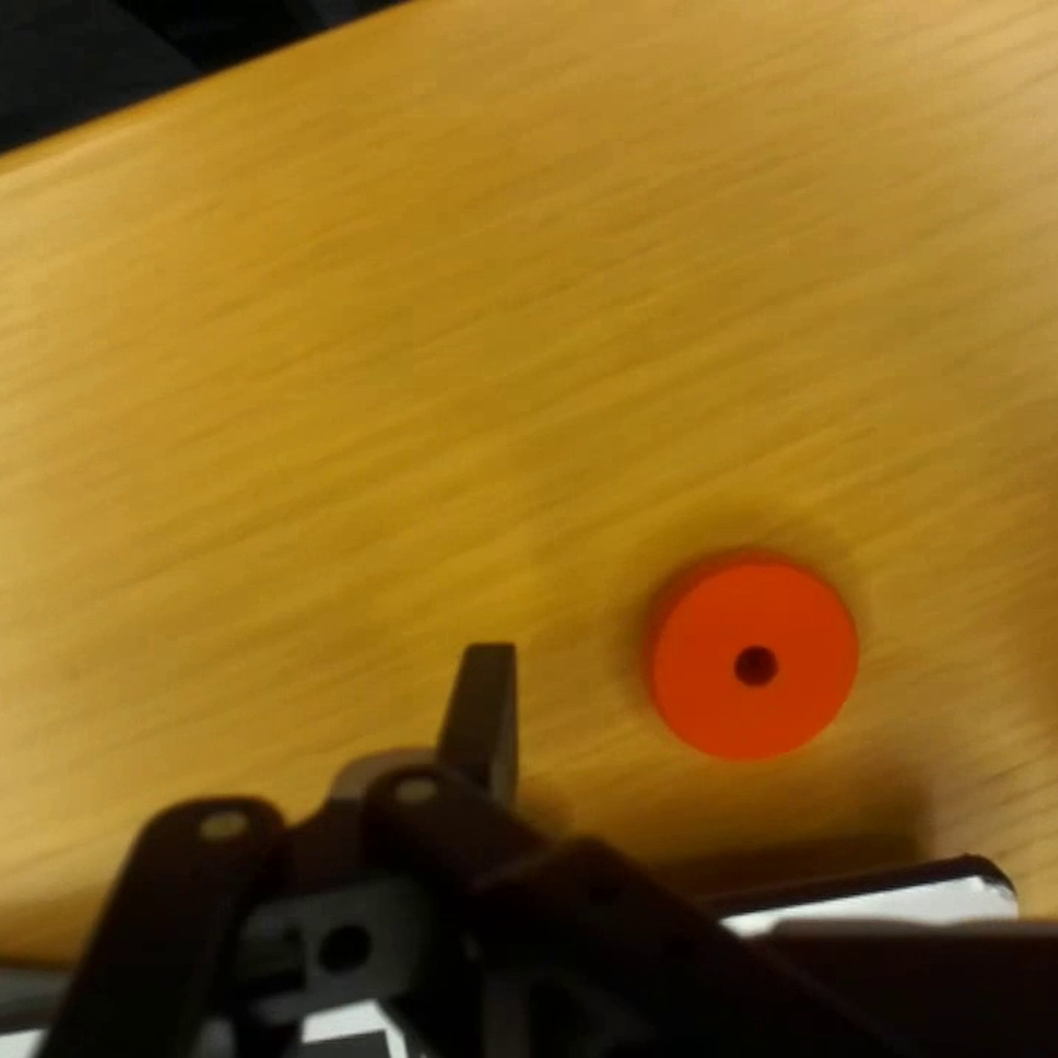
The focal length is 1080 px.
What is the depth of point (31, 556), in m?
0.173
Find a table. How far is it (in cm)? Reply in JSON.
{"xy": [249, 443], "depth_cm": 17.3}
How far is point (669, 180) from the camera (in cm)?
17.1
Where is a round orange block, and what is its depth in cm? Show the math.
Location: (723, 659)
Opposite edges: (644, 655), (858, 655)
Apparent span = 858 - 644 = 214 px
True span: about 3.6 cm
Depth = focal length * true span / apparent span = 1080 * 3.6 / 214 = 18.2 cm
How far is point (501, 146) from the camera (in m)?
0.167
